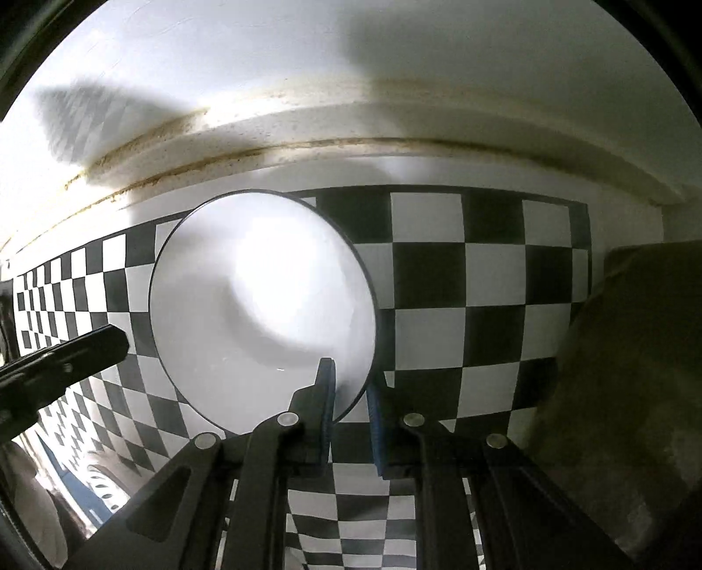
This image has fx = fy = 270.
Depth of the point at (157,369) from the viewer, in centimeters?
16.4 centimeters
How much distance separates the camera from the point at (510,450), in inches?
2.1 inches
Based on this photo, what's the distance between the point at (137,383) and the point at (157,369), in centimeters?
3.9 centimeters
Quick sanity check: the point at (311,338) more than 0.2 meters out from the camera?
no
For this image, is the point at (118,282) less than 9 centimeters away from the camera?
no
